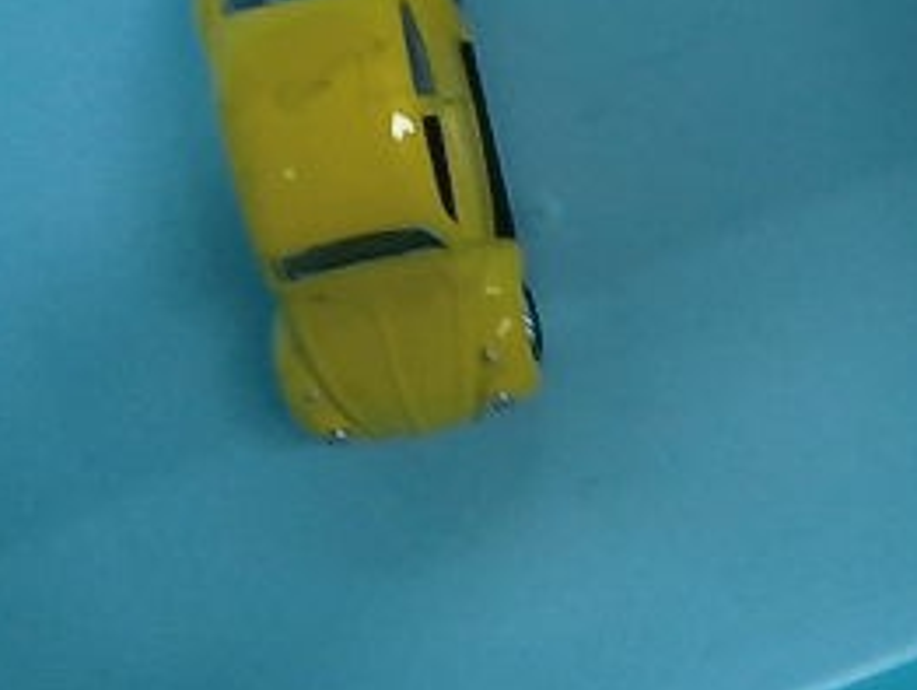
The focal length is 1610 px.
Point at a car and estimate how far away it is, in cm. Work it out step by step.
Location: (337, 36)
Opposite edges: (236, 185), (492, 127)
Size in the image = √((492 - 236)² + (185 - 127)²) = 262 px
True size ≈ 4.6 cm
Distance from the camera = focal length × true size / size in the image = 1610 × 4.6 / 262 = 28.3 cm
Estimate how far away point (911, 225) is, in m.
0.300
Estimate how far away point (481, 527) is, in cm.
30.9
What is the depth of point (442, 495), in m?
0.309
